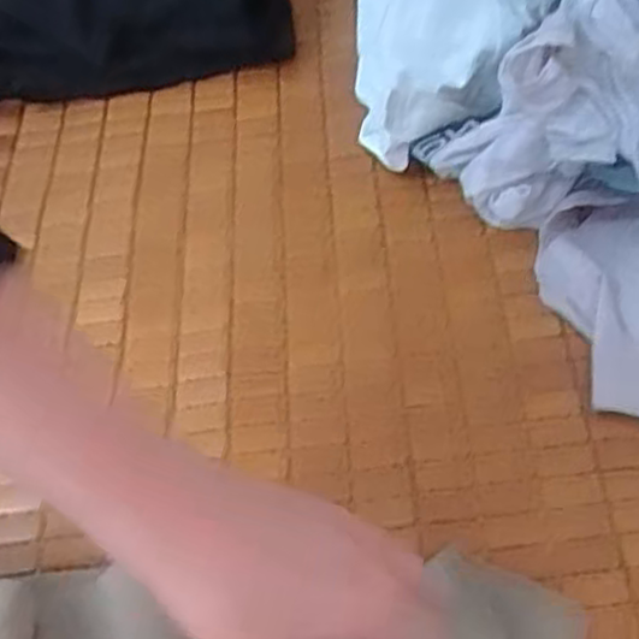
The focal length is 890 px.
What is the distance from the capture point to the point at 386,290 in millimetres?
566

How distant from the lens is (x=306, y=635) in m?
0.30

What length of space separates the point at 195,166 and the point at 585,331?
30.4cm

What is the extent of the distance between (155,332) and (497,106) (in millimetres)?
273

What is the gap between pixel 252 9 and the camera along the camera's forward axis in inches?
27.50

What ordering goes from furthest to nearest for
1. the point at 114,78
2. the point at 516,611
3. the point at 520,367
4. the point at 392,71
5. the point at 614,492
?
the point at 114,78 → the point at 392,71 → the point at 520,367 → the point at 614,492 → the point at 516,611

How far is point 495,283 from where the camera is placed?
0.55 metres

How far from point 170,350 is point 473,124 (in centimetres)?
24.8

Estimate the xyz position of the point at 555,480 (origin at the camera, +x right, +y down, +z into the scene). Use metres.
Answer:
(0.127, 0.087, 0.471)

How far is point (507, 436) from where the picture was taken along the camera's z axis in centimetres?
49.0

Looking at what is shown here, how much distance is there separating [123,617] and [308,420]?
0.14 metres

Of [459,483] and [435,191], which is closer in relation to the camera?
[459,483]

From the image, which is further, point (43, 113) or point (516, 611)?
point (43, 113)

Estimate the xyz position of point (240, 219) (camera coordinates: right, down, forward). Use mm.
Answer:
(-54, -69, 621)

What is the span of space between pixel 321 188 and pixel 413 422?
200mm

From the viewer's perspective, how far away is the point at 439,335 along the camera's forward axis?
534mm

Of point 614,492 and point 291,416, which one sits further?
point 291,416

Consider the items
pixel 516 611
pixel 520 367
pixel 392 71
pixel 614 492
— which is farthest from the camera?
pixel 392 71

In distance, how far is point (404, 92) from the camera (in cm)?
58.1

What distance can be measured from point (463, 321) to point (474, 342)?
1.7 cm

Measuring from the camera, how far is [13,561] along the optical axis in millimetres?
497

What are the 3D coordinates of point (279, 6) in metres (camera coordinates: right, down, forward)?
(-0.030, -0.242, 0.689)

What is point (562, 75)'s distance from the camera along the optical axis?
505 millimetres
